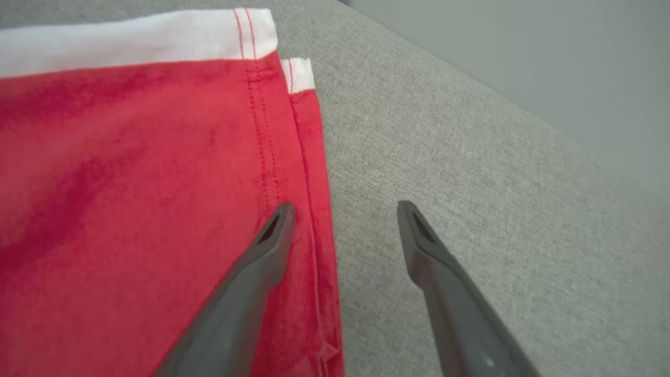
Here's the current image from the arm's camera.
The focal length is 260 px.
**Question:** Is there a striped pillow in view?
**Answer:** no

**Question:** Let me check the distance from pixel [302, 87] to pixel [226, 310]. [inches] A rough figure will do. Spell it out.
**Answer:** four inches

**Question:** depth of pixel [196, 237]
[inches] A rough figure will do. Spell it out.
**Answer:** four inches

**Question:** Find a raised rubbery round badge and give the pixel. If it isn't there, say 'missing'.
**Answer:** missing

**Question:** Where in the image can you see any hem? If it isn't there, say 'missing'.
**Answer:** [309, 157]

